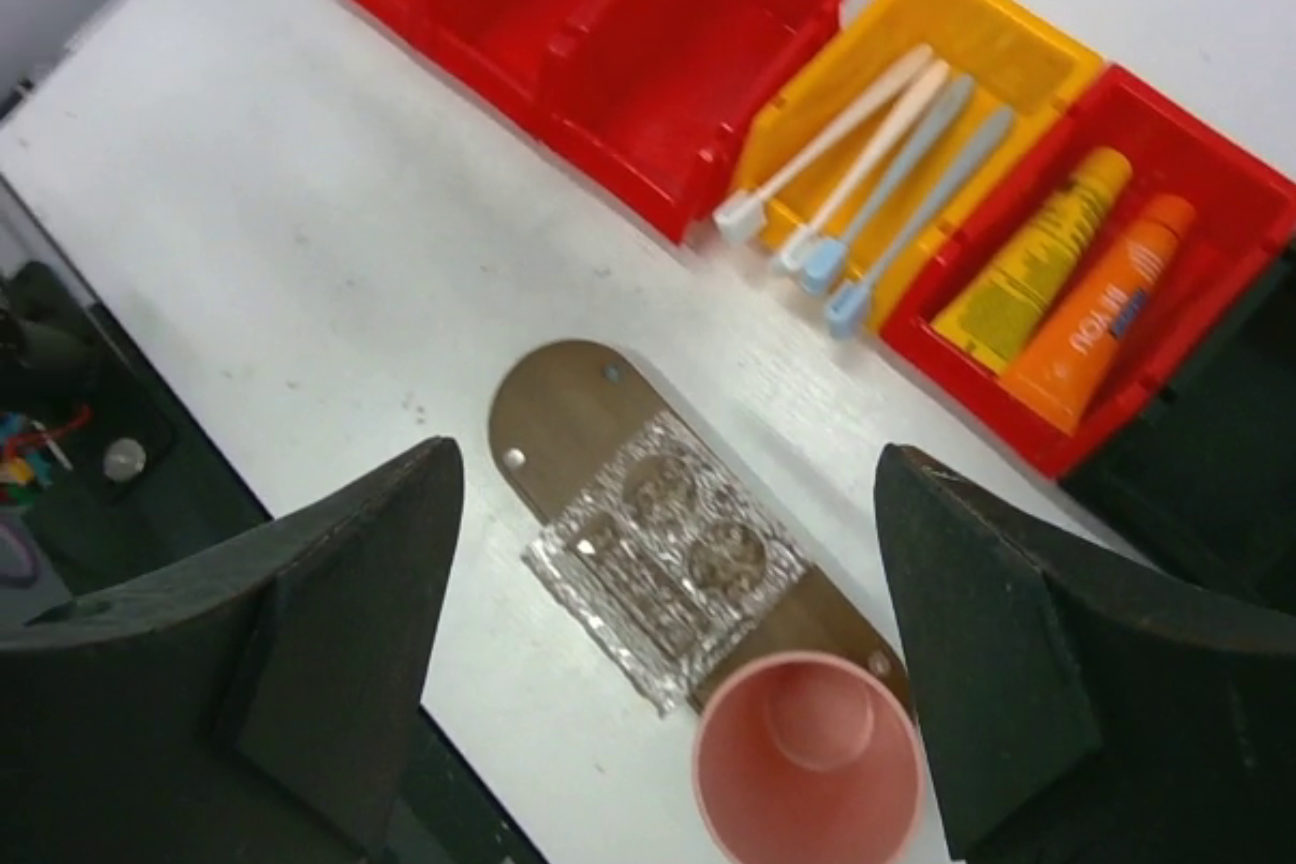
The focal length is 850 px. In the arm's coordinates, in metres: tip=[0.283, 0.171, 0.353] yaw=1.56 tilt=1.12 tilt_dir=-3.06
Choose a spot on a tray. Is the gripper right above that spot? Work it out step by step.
Tray: pixel (563, 408)
Where the gripper would land: (775, 529)
Gap right in the image ≈ -0.131 m
Gap up in the image ≈ 0.075 m
Image right, in the arm's axes = (cos(yaw), sin(yaw)) = (cos(1.56), sin(1.56)) = (0.011, 1.000)
Image up, in the arm's axes = (-sin(yaw), cos(yaw)) = (-1.000, 0.011)
Move = gap right × image right + gap up × image up = -0.131 × (0.011, 1.000) + 0.075 × (-1.000, 0.011) = (-0.076, -0.130) m
New position = tip + move = (0.283, 0.171) + (-0.076, -0.130) = (0.207, 0.041) m
Length of the move = √((-0.076)² + (-0.130)²) = 0.151 m
Lined up (within 0.02 m)? 0.151 ≥ 0.02, so no
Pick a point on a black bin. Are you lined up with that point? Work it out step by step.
Black bin: pixel (1245, 427)
Where the gripper would land: (775, 529)
Gap right in the image ≈ 0.247 m
Gap up in the image ≈ 0.058 m
Image right, in the arm's axes = (cos(yaw), sin(yaw)) = (cos(1.56), sin(1.56)) = (0.011, 1.000)
Image up, in the arm's axes = (-sin(yaw), cos(yaw)) = (-1.000, 0.011)
Move = gap right × image right + gap up × image up = 0.247 × (0.011, 1.000) + 0.058 × (-1.000, 0.011) = (-0.055, 0.248) m
New position = tip + move = (0.283, 0.171) + (-0.055, 0.248) = (0.228, 0.419) m
Length of the move = √((-0.055)² + 0.248²) = 0.254 m
Lined up (within 0.02 m)? 0.254 ≥ 0.02, so no
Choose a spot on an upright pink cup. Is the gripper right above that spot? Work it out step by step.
Upright pink cup: pixel (810, 757)
Where the gripper would land: (775, 529)
Gap right in the image ≈ 0.011 m
Gap up in the image ≈ -0.104 m
Image right, in the arm's axes = (cos(yaw), sin(yaw)) = (cos(1.56), sin(1.56)) = (0.011, 1.000)
Image up, in the arm's axes = (-sin(yaw), cos(yaw)) = (-1.000, 0.011)
Move = gap right × image right + gap up × image up = 0.011 × (0.011, 1.000) + (-0.104) × (-1.000, 0.011) = (0.104, 0.010) m
New position = tip + move = (0.283, 0.171) + (0.104, 0.010) = (0.387, 0.181) m
Length of the move = √(0.104² + 0.010²) = 0.104 m
Lined up (within 0.02 m)? 0.104 ≥ 0.02, so no
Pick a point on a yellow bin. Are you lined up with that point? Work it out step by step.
Yellow bin: pixel (1020, 39)
Where the gripper would land: (775, 529)
Gap right in the image ≈ 0.135 m
Gap up in the image ≈ 0.262 m
Image right, in the arm's axes = (cos(yaw), sin(yaw)) = (cos(1.56), sin(1.56)) = (0.011, 1.000)
Image up, in the arm's axes = (-sin(yaw), cos(yaw)) = (-1.000, 0.011)
Move = gap right × image right + gap up × image up = 0.135 × (0.011, 1.000) + 0.262 × (-1.000, 0.011) = (-0.261, 0.138) m
New position = tip + move = (0.283, 0.171) + (-0.261, 0.138) = (0.022, 0.309) m
Length of the move = √((-0.261)² + 0.138²) = 0.295 m
Lined up (within 0.02 m)? 0.295 ≥ 0.02, so no
